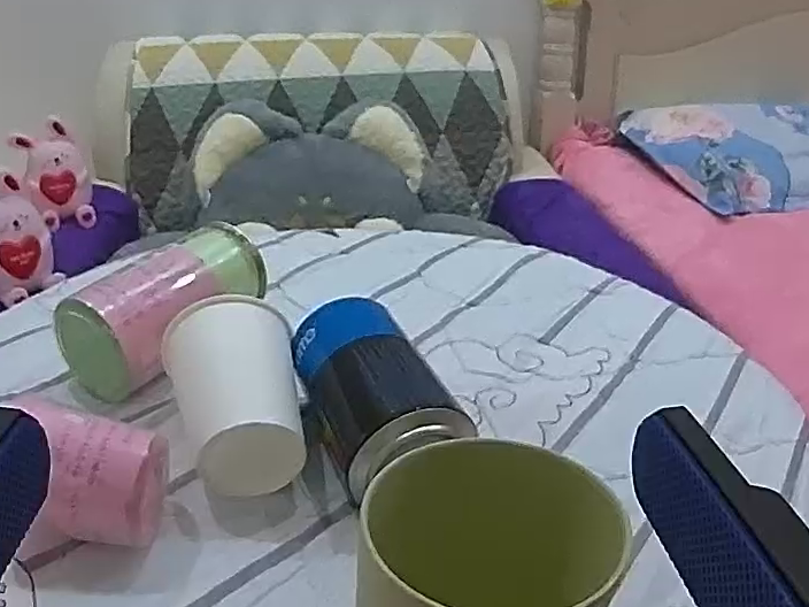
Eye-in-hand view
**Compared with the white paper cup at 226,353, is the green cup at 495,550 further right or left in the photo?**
Right

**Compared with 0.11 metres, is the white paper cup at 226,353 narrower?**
Yes

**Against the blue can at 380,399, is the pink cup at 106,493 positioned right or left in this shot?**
Left

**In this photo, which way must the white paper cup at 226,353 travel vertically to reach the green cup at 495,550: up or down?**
Down

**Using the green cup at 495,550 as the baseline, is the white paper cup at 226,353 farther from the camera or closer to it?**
Farther

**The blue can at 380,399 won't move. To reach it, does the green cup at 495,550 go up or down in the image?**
Up

